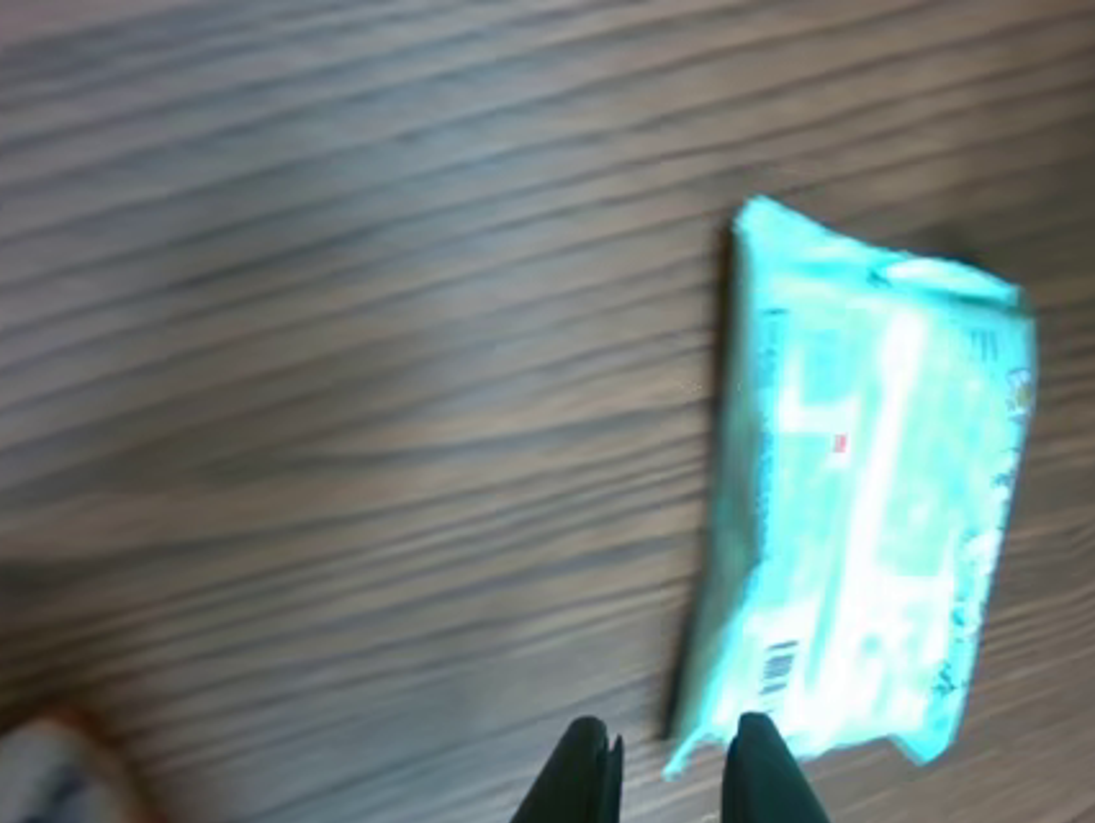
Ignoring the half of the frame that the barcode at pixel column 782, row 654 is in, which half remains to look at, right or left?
left

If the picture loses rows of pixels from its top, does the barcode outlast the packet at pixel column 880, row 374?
yes

